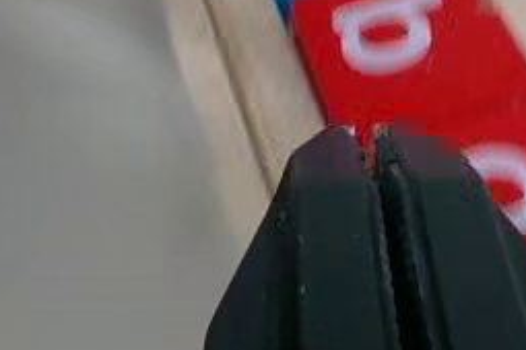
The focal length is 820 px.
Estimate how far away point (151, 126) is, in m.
0.132
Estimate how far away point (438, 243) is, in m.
0.070
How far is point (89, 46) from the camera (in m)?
0.143
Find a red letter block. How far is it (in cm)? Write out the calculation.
Position in the image: (403, 44)
Edge pixels: (311, 74), (504, 22)
Apparent size = √((504 − 311)² + (74 − 22)²) = 200 px
Physical size ≈ 3.1 cm
Distance = focal length × physical size ÷ apparent size = 820 × 3.1 ÷ 200 = 12.7 cm
